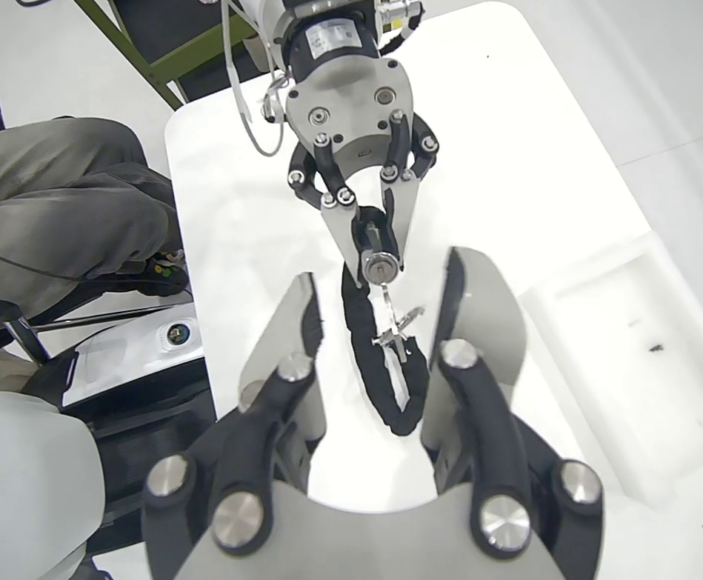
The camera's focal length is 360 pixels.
**Question:** Report the depth value at the lock cylinder at (378, 265).
1. 321 mm
2. 564 mm
3. 183 mm
4. 988 mm
**Answer:** 3

**Question:** Tell me how far into the scene the surface at (458, 87) sits, measured from the camera.
1. 285 mm
2. 493 mm
**Answer:** 2

**Question:** Is the surface at (303, 307) located more distant from the camera compared to the surface at (62, 326)?
1. Yes
2. No
**Answer:** 2

**Question:** Which lies at a shorter distance from the camera: the surface at (435, 75) or the surface at (121, 257)?
1. the surface at (435, 75)
2. the surface at (121, 257)
**Answer:** 1

**Question:** Which lies at a shorter distance from the camera: the surface at (461, 485) or the surface at (524, 264)?
1. the surface at (524, 264)
2. the surface at (461, 485)
**Answer:** 2

